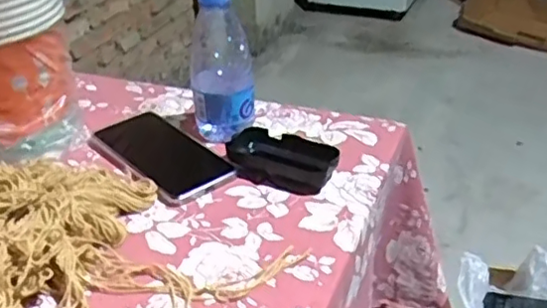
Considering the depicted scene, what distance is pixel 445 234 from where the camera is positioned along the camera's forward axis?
1684 millimetres

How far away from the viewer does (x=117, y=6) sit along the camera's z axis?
219.2cm

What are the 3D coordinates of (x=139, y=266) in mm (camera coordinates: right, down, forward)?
(-109, 91, 506)

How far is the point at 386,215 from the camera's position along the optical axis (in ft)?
2.45

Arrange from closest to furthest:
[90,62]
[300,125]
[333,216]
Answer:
[333,216] → [300,125] → [90,62]

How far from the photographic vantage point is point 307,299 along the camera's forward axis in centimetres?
47.1

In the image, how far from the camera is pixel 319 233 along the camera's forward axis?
54.0 centimetres

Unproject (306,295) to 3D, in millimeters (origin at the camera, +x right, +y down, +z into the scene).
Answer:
(25, 108, 475)

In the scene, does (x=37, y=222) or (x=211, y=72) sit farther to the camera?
(x=211, y=72)

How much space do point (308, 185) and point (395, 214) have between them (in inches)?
7.55

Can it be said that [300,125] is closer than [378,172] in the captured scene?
No

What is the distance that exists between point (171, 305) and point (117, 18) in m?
1.89

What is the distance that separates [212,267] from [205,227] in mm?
55

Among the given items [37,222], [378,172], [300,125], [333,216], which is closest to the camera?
[37,222]

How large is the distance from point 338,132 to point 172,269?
0.27 meters

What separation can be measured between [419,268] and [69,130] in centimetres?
44.5

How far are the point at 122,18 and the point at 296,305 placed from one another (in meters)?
1.93

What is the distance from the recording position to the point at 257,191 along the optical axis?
597 millimetres

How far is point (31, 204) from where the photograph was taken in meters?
0.51

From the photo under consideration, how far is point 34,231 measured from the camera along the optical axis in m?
0.47

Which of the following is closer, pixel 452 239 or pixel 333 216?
pixel 333 216

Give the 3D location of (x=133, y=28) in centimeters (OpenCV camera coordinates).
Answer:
(-51.2, -46.0, 229.5)

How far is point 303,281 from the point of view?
0.49 meters
